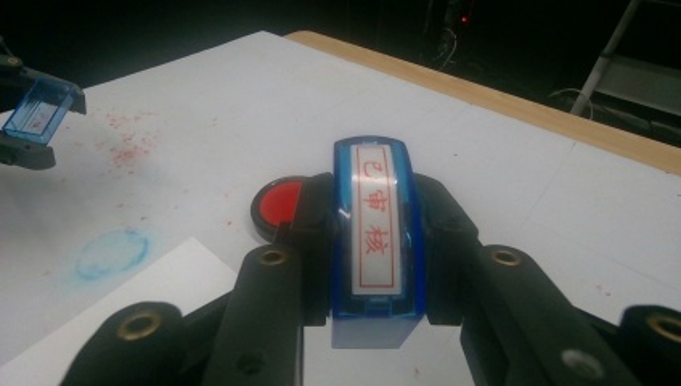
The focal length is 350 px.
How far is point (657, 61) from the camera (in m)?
1.23
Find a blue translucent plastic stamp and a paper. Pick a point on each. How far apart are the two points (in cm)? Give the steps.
Blue translucent plastic stamp: at (379, 264), depth ≈ 8.4 cm
Paper: at (188, 277), depth ≈ 24.2 cm
Difference in the image plane ≈ 12.2 cm
Depth difference = 24.2 - 8.4 = 15.8 cm
Total distance = √(difference in the image plane² + depth difference²) = √(12.2² + 15.8²) = 20.0 cm
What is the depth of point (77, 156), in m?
0.34
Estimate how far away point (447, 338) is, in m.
0.21
